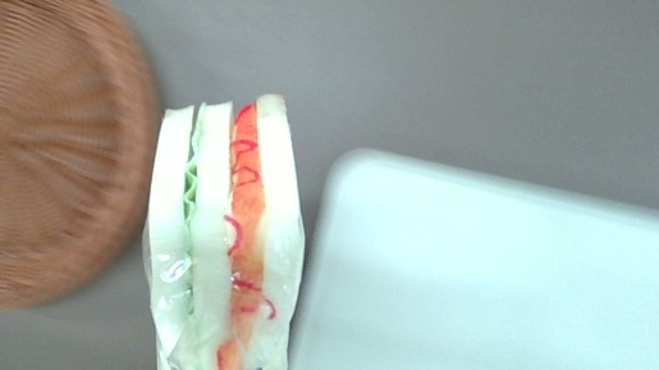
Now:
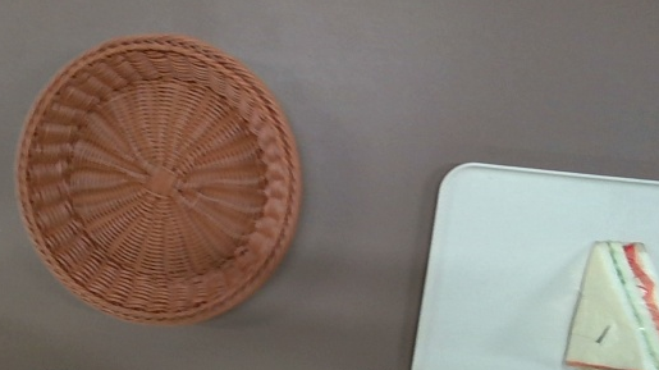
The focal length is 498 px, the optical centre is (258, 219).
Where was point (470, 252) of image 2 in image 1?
[363, 262]
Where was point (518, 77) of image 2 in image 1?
[442, 57]
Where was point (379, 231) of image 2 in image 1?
hidden
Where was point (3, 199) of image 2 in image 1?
out of view
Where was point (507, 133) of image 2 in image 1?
[422, 124]
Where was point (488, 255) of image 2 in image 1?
[384, 268]
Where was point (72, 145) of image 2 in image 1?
out of view
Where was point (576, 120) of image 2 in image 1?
[503, 119]
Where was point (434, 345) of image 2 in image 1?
[310, 368]
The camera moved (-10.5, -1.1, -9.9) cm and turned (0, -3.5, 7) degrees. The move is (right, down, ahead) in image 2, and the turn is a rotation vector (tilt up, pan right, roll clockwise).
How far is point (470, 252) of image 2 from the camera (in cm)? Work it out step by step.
Same point in image 1: (363, 262)
Lens distortion: small
With the camera's turn undone = (363, 262) rotated by (0, 3.5, -7) degrees = (400, 247)
Shift in x = 400 - 470 = -70 px
Pixels from centre = 400 - 258 = 142 px
Depth = (focal length * move right - pixels from centre * move ahead) / shift = (498 * (-10.5) - 142 * (-9.9)) / (-70) = (-5229 - (-1405.8)) / (-70) = -3823.2 / (-70) = 54.6 cm
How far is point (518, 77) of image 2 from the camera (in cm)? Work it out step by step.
Same point in image 1: (442, 57)
Lens distortion: small
With the camera's turn undone = (442, 57) rotated by (0, 3.5, -7) degrees = (455, 30)
Shift in x = 455 - 518 = -63 px
Pixels from centre = 455 - 258 = 197 px
Depth = (focal length * move right - pixels from centre * move ahead) / shift = (498 * (-10.5) - 197 * (-9.9)) / (-63) = (-5229 - (-1950.3)) / (-63) = -3278.7 / (-63) = 52.0 cm
